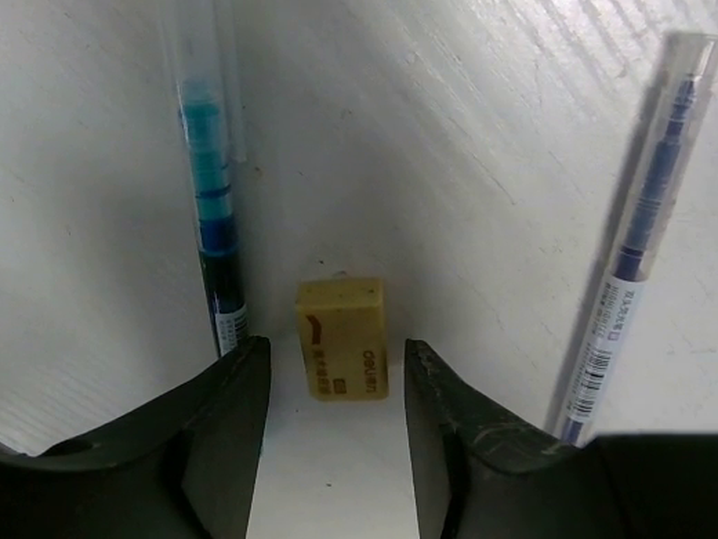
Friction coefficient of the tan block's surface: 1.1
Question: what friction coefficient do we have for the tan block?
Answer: 1.1

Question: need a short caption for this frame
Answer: Gripper fingers on either side of a small tan block, with two pens nearby.

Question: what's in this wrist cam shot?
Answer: A black two-finger gripper is over a scuffed pale surface, with a small tan block with printing on it between its fingers and a clear-capped pen on either side.

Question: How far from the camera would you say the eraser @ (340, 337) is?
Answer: 0.141 meters

